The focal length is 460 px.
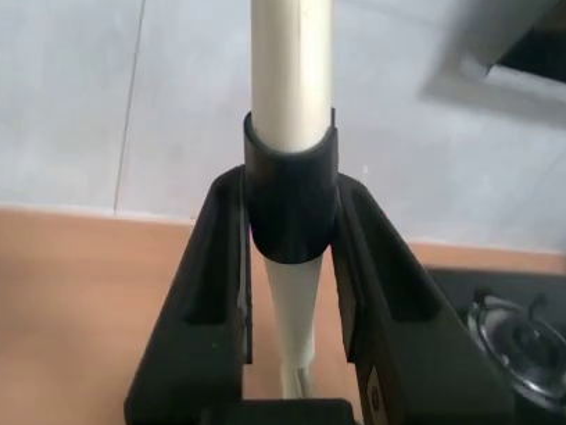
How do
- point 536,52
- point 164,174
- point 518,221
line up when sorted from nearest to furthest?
point 536,52 < point 164,174 < point 518,221

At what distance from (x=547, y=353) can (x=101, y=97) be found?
2.473 ft

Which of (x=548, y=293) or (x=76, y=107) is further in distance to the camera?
(x=548, y=293)

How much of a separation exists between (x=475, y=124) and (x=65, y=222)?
2.151 ft

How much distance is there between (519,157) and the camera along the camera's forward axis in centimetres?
79.0

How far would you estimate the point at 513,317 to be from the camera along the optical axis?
741 mm

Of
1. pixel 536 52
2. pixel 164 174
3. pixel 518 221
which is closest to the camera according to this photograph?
pixel 536 52

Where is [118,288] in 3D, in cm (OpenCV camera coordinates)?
(-22.0, 10.2, 59.2)

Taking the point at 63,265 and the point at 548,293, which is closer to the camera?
the point at 63,265

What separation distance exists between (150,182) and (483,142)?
55.3cm

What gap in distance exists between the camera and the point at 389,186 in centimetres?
81.6

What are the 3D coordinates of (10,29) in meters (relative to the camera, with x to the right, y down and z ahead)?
(-0.322, -0.216, 0.508)

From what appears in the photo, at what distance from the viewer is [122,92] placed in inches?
23.57

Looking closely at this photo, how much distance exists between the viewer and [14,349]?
1.572ft

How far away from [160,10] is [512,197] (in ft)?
2.314

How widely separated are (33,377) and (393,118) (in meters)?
0.597

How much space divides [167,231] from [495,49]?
54.5 cm

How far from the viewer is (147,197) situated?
0.735 meters

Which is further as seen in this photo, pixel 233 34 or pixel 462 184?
pixel 462 184

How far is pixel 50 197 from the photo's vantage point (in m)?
0.681

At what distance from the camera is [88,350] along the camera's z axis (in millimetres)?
511

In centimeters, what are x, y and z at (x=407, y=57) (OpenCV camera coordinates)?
(17.4, -21.7, 63.7)

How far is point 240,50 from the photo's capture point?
0.600 metres
